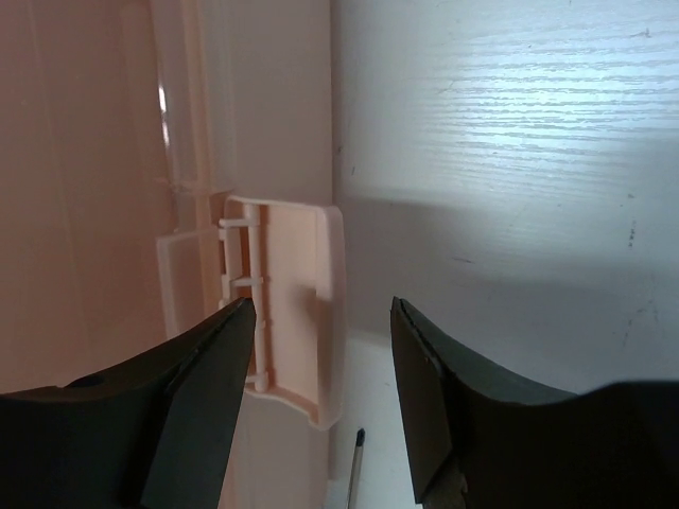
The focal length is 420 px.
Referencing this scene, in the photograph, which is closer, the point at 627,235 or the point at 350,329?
the point at 627,235

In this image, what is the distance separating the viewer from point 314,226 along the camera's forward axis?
0.148m

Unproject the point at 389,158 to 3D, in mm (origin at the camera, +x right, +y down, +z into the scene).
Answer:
(28, -57, 233)

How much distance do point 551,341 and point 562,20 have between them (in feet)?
0.478

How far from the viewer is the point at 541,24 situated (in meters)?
0.178

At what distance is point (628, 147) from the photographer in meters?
0.170

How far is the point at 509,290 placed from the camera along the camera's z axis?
21.2 cm

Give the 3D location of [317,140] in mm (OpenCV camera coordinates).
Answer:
(-12, -66, 228)

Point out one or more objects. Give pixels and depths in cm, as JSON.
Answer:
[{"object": "latch", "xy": [284, 308], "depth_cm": 16.4}]

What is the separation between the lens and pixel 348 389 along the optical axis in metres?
0.287

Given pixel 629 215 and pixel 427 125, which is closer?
pixel 629 215

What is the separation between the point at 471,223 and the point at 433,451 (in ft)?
0.485

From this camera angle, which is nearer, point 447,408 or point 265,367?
point 447,408

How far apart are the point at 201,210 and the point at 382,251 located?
0.118 metres

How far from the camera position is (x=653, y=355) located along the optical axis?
0.597 feet

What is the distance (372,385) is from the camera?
275 mm

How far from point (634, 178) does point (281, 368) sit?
6.59 inches

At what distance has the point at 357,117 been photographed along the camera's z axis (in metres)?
0.237
